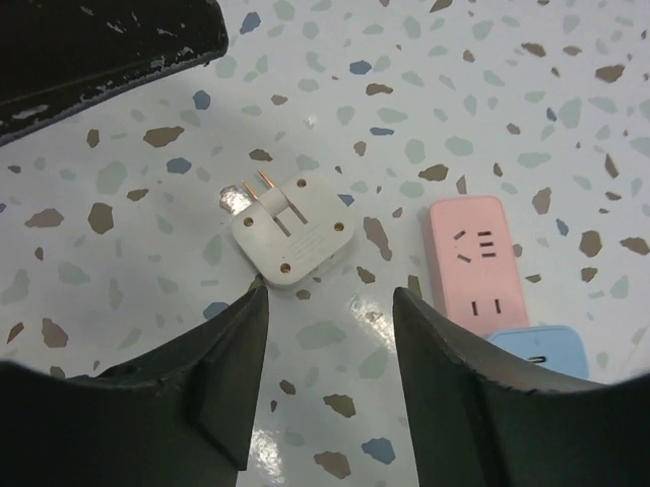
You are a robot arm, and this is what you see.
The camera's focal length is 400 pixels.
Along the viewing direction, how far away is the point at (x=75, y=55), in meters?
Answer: ~0.079m
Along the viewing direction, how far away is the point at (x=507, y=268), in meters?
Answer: ~0.221m
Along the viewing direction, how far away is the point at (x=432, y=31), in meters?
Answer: ~0.298m
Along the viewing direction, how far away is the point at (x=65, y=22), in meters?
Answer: ~0.076m
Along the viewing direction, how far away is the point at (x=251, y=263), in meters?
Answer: ~0.245m
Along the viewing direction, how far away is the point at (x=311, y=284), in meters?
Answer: ~0.243m
